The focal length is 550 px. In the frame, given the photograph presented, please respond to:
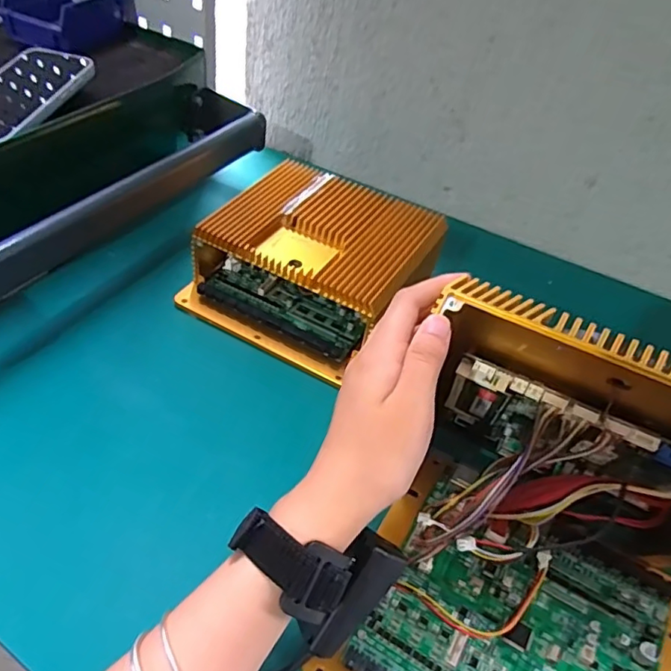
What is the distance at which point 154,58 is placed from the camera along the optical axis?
620mm

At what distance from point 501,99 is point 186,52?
1.124 ft

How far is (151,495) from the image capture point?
37.1cm

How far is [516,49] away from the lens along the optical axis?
0.561 meters

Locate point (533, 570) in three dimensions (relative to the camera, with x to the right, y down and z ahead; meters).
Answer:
(0.123, 0.150, 0.352)

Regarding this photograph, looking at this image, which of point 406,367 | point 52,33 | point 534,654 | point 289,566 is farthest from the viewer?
point 52,33

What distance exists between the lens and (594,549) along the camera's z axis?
369 mm

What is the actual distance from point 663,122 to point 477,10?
192 mm

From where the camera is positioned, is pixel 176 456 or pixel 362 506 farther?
pixel 176 456

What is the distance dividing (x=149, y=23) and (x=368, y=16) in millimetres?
246

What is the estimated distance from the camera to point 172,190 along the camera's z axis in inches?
21.64

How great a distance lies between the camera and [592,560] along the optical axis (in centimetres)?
36.5

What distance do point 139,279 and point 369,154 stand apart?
32.1cm

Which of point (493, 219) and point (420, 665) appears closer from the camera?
point (420, 665)

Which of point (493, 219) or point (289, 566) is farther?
point (493, 219)

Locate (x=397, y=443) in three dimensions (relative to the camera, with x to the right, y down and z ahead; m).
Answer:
(0.027, 0.052, 0.258)

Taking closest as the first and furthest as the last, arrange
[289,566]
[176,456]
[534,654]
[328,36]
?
[289,566], [534,654], [176,456], [328,36]

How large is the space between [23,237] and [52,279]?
0.104 meters

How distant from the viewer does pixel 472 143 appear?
0.621 metres

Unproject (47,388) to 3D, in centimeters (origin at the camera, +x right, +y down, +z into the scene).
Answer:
(-23.5, 4.4, 41.4)

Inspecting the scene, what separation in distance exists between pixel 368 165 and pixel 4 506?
0.544m

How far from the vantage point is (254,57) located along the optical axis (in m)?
0.684

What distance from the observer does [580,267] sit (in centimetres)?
63.4
